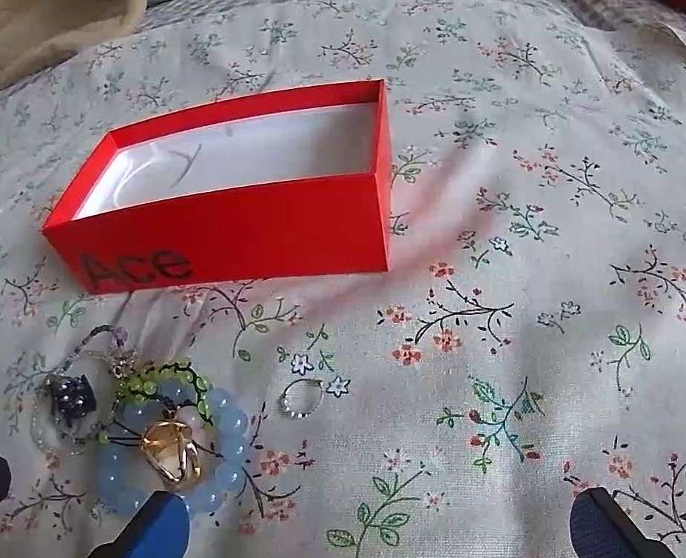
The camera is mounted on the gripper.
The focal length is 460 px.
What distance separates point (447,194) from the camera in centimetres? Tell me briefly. 25.0 centimetres, roughly.
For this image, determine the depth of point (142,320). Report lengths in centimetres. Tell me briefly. The camera is 22.3 centimetres from point (142,320).
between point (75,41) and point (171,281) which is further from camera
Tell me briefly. Point (75,41), by depth.
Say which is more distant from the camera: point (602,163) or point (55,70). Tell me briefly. That would be point (55,70).
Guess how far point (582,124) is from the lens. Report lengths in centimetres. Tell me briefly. It's about 28.5 centimetres away.
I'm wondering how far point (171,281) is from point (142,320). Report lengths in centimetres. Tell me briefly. It's about 2.5 centimetres.
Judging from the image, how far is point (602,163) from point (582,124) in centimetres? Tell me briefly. Around 4.5 centimetres.
